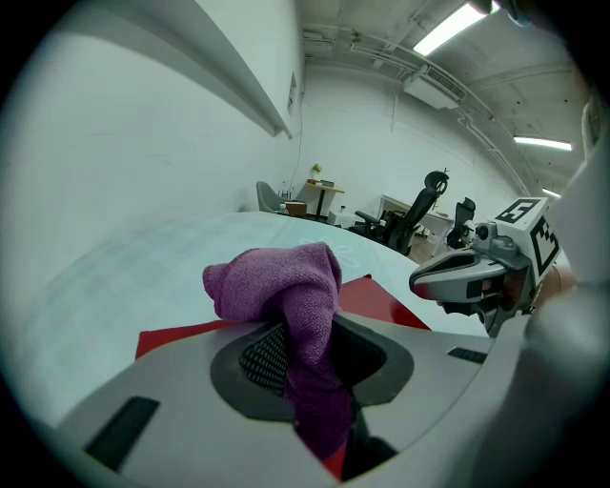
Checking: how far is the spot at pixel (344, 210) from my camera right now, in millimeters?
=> ~2663 mm.
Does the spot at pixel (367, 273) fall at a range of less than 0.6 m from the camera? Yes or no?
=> Yes.
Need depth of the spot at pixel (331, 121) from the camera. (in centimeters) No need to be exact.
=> ~199 cm.
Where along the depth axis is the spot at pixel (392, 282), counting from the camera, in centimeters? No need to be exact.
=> ~27 cm.
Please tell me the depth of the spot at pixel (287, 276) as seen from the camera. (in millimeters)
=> ~82 mm.
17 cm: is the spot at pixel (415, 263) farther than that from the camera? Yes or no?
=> Yes.
